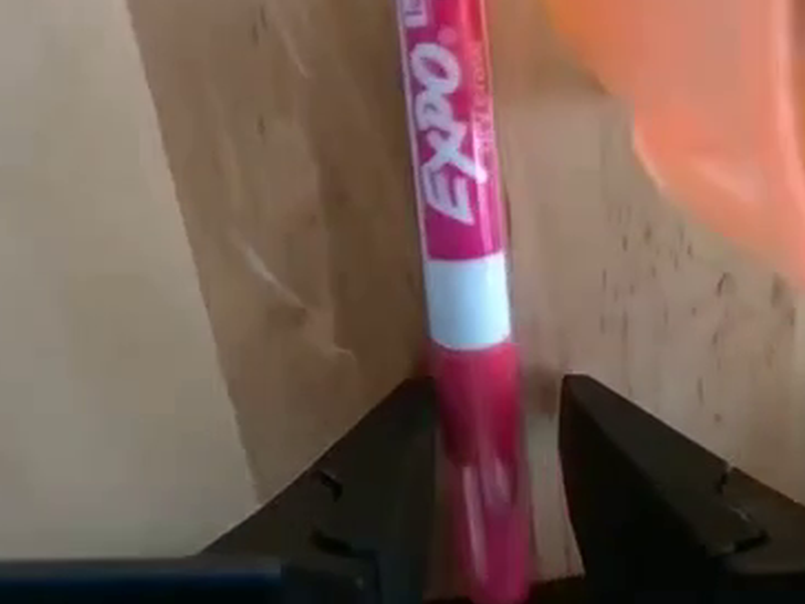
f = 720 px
Lining the jaws up with the slim pink dry-erase marker seen at x=498, y=578 requires a translation of two millimetres to the left and twenty-two millimetres down.
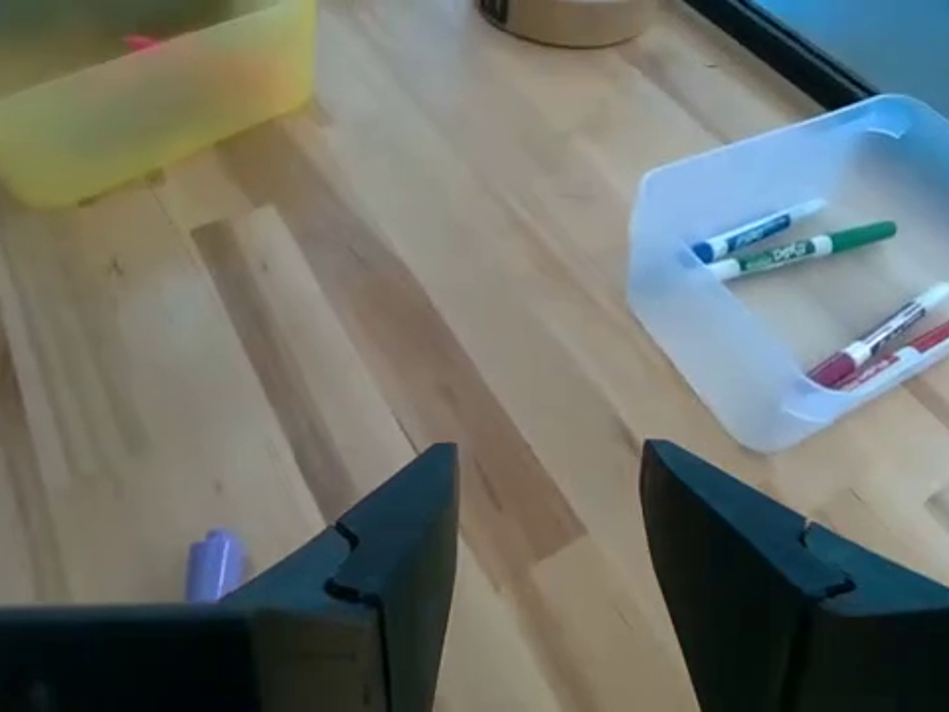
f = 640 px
Lining the jaws up with the purple marker seen at x=214, y=564 requires a translation of one hundred nine millimetres to the left and ninety millimetres down.
